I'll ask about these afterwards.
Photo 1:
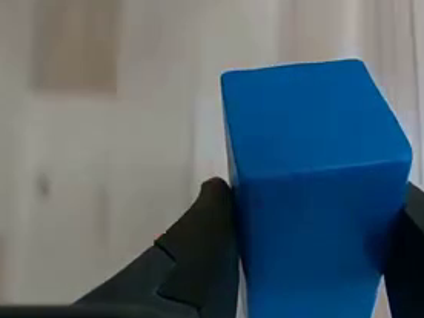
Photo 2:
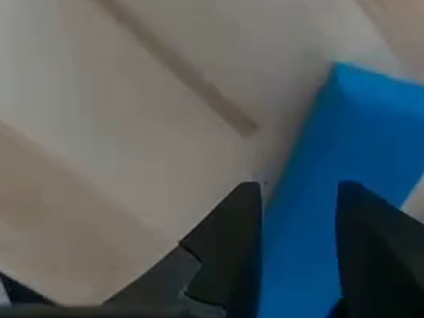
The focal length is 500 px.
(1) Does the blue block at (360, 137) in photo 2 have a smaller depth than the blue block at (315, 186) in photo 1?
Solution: No.
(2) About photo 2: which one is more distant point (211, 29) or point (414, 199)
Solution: Point (414, 199).
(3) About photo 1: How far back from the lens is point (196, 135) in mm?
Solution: 265 mm.
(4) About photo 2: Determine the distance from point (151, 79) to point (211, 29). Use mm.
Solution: 19 mm.
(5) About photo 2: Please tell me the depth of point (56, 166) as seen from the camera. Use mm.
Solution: 137 mm.
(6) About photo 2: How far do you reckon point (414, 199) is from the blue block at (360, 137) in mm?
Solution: 39 mm.
